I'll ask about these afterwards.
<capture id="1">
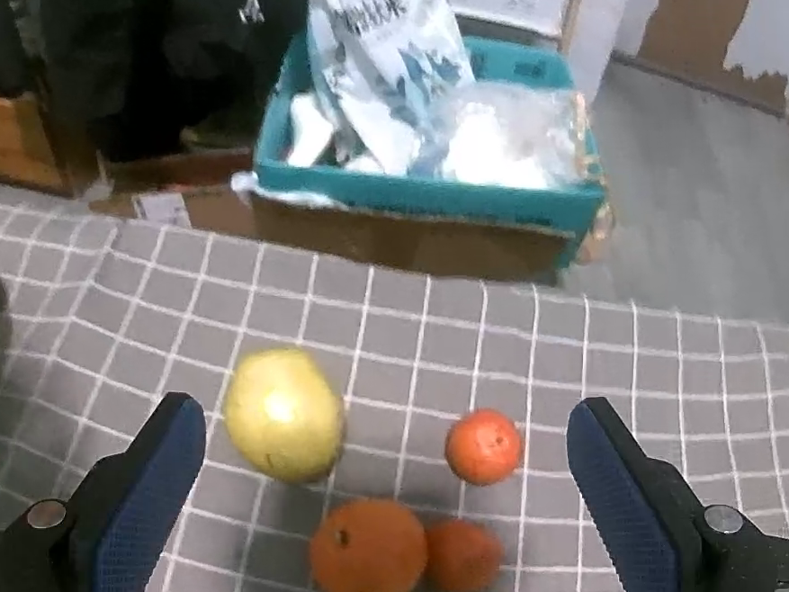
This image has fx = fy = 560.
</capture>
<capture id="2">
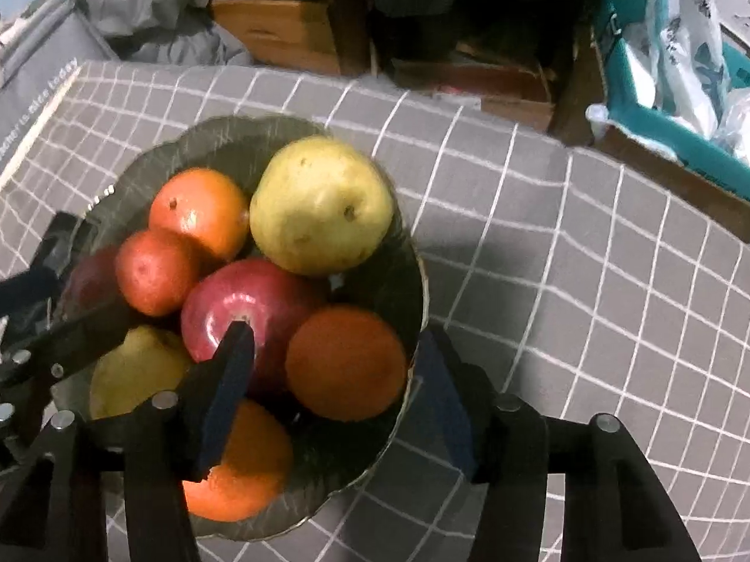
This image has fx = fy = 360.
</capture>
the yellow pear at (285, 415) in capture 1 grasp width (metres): 0.068
